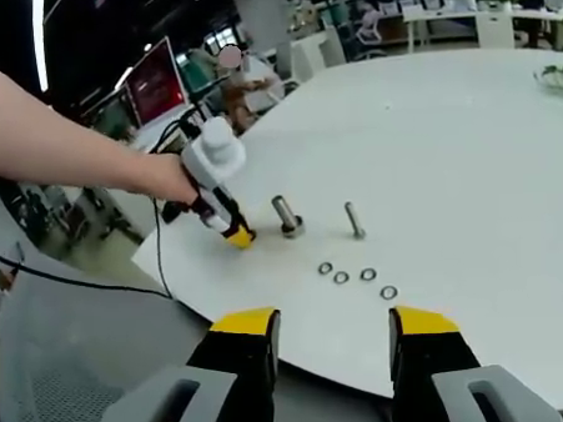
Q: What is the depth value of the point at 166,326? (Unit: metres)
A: 0.388 m
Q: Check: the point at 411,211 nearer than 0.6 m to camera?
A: yes
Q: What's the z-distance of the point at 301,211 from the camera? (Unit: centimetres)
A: 43.8 cm
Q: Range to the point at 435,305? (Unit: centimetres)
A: 22.7 cm
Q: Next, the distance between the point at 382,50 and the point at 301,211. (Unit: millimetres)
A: 4440 mm
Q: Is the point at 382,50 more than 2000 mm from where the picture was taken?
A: yes
